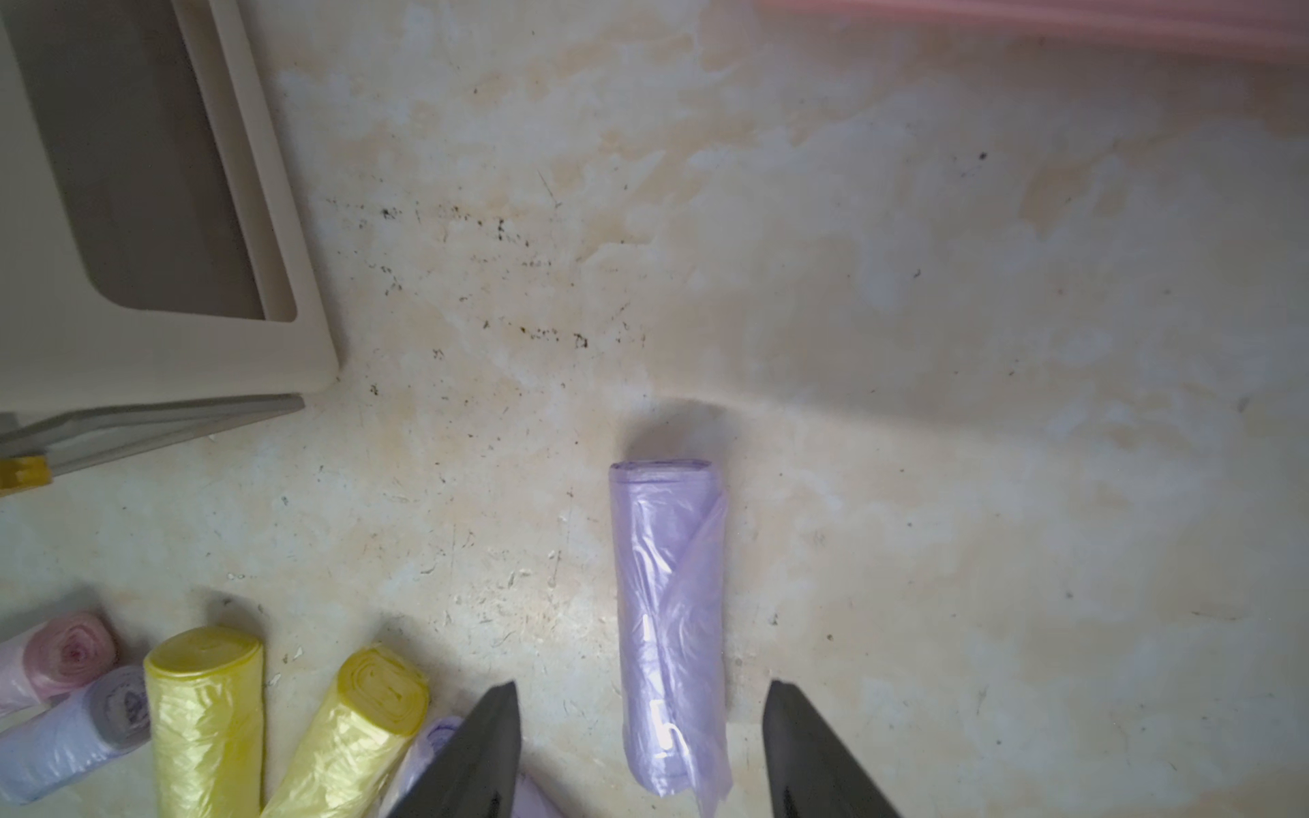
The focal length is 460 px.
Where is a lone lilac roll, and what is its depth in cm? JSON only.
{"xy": [669, 622], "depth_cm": 14.4}
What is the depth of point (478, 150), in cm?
16.8
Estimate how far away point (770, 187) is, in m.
0.151
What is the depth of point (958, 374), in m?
0.149
